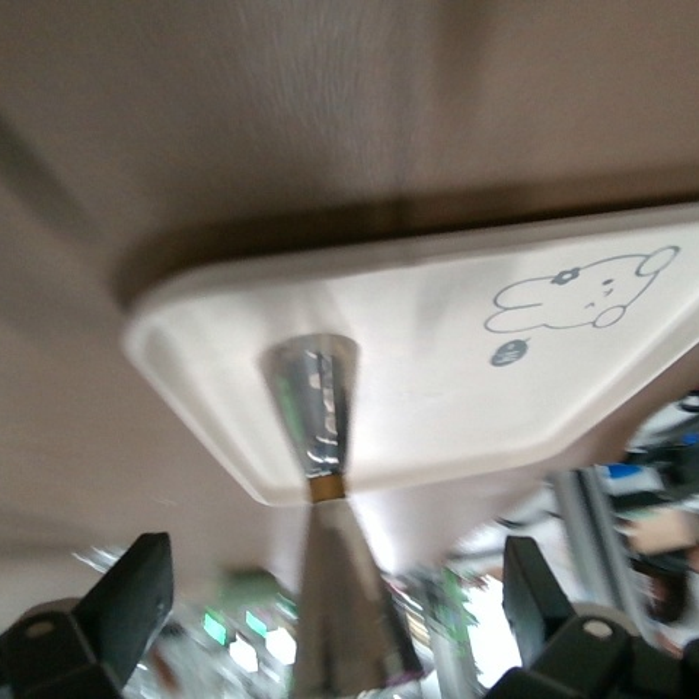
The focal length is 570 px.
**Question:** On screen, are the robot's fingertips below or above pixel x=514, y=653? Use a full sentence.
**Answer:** In the image, the robot's fingertips are above pixel x=514, y=653.

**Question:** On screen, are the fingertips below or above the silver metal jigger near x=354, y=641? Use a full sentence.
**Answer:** In the photo, the fingertips are above the silver metal jigger near x=354, y=641.

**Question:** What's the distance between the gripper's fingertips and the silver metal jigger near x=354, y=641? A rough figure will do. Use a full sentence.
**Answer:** The straight-line distance between the gripper tips and the silver metal jigger near x=354, y=641 is 2 centimetres.

